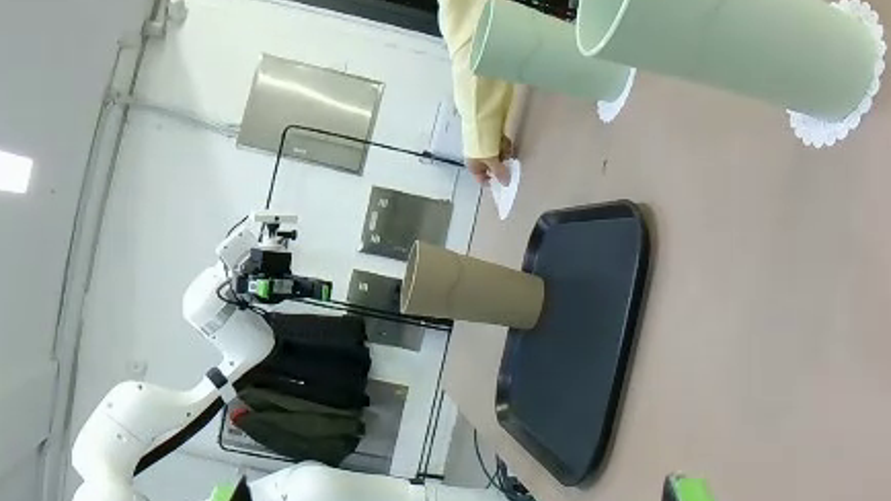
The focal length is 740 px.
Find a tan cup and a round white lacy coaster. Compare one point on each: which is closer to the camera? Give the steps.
Tan cup: pixel (446, 284), depth ≈ 83.0 cm
Round white lacy coaster: pixel (820, 132), depth ≈ 40.7 cm
Depths: 40.7 < 83.0
Closer: round white lacy coaster
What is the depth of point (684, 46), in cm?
34.8
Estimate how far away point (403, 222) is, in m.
4.576
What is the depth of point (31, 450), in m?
3.732
